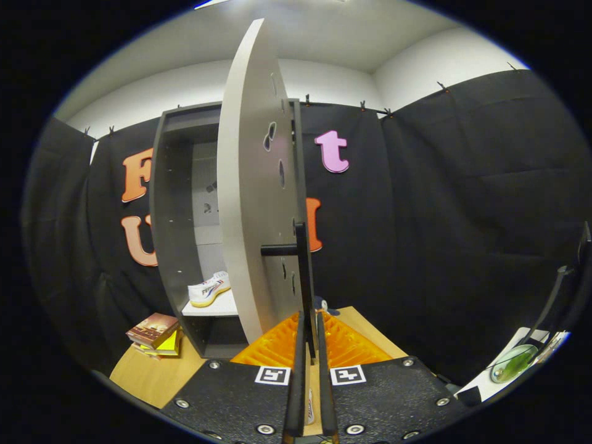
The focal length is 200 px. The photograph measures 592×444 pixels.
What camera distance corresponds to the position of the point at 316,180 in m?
1.006

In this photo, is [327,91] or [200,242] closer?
[200,242]

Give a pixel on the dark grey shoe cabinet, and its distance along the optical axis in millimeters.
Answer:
(169, 203), 489 millimeters

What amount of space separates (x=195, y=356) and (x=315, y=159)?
3.852 ft

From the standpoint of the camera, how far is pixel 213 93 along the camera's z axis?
0.953 meters

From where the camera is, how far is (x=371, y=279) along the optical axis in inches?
41.07

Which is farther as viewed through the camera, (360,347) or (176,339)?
(176,339)

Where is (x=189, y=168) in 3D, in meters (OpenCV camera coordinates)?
(-0.409, -0.237, 0.669)

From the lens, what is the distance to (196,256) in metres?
0.683

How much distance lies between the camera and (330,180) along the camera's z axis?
101.7 cm

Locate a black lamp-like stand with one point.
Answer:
(552, 301)

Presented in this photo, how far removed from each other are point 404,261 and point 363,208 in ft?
1.409

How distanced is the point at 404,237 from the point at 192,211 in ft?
3.501

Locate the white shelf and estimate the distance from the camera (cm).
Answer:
[221,307], 47.4 cm

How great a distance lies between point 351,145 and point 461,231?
0.779m

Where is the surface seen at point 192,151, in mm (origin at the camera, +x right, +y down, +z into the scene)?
(-416, -322, 683)

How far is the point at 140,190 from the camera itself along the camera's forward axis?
32.34 inches

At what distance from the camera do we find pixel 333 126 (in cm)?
102.5

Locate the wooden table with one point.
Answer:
(150,376)

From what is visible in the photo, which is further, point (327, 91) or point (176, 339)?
point (327, 91)

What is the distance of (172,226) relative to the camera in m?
0.504
